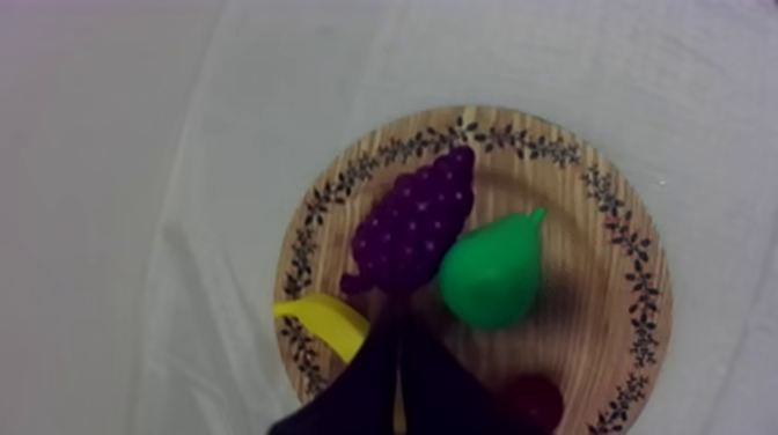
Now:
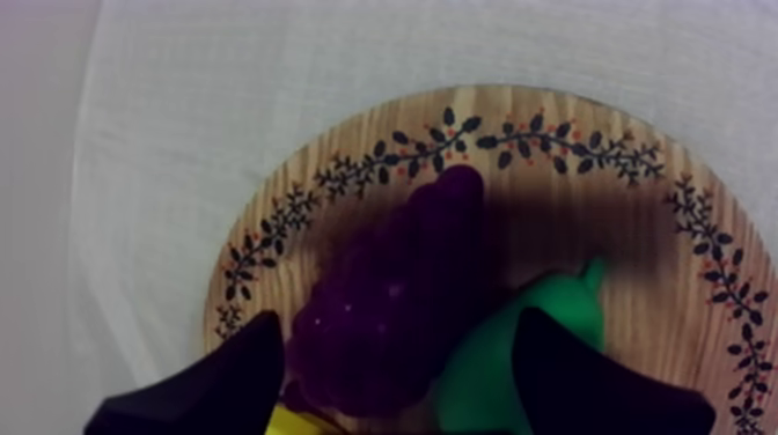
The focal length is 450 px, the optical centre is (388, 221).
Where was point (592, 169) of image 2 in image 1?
[538, 157]
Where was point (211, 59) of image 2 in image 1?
[311, 70]
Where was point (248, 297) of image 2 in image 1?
[321, 223]
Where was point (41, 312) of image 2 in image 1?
[133, 236]
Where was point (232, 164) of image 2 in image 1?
[319, 139]
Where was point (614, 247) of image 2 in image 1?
[549, 203]
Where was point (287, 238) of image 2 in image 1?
[354, 186]
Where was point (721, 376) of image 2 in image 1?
[622, 294]
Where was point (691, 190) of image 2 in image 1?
[597, 172]
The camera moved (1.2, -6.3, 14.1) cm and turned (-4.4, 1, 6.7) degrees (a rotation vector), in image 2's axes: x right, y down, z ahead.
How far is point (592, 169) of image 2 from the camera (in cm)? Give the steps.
Match in image 1: (538, 157)
Lens distortion: too large to triangulate
Estimated depth: about 17.6 cm
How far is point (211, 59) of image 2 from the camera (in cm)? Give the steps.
Match in image 1: (311, 70)
Lens distortion: too large to triangulate
Estimated depth: about 24.9 cm
